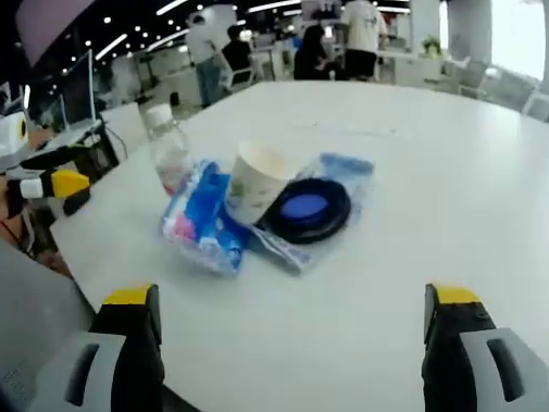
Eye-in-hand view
Report the depth value at the spot at (323, 20). I need it in cm. Digits only.
Answer:
238.5
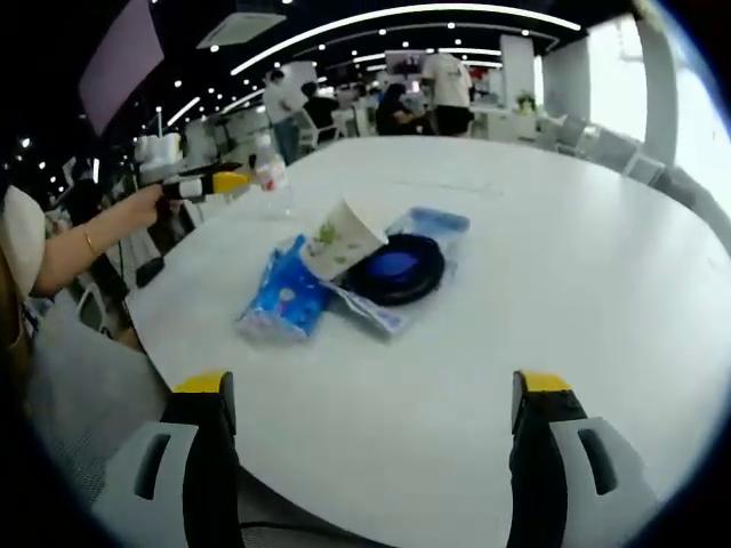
Report the depth value at the spot at (225, 121). I need it in cm. Digits only.
Answer:
408.5
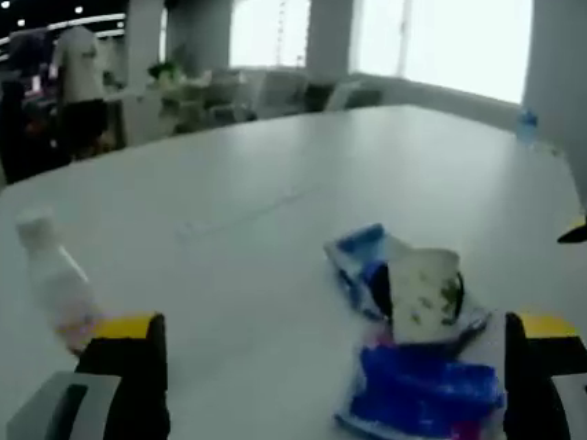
Report the depth value at the spot at (215, 18). I need it in cm. Digits only.
Answer:
401.7
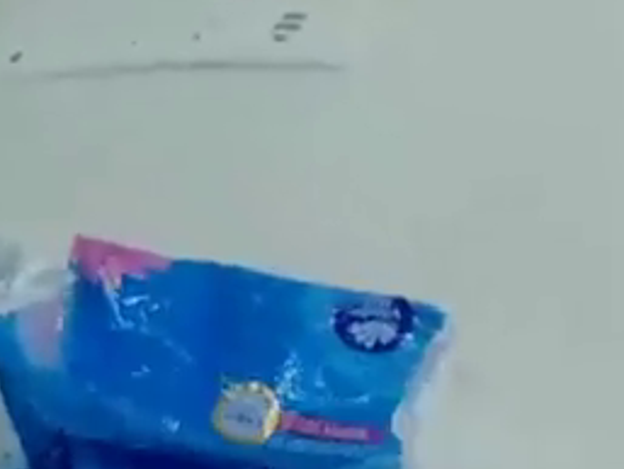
Report the depth value at the spot at (528, 178). I need it in cm. Digits only.
Answer:
18.0
